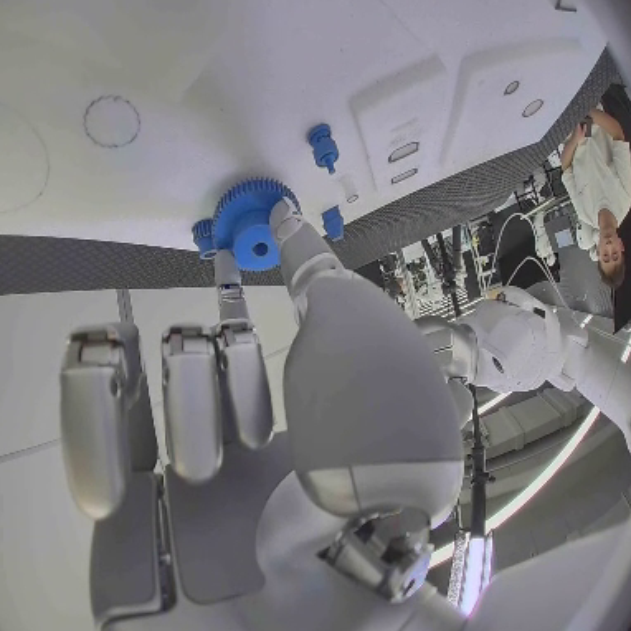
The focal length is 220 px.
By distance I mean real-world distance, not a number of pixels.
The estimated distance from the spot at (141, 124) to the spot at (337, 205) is eighteen centimetres.
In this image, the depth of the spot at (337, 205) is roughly twenty-one centimetres.
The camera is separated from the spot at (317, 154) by eleven centimetres.
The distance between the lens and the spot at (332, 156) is eleven centimetres.
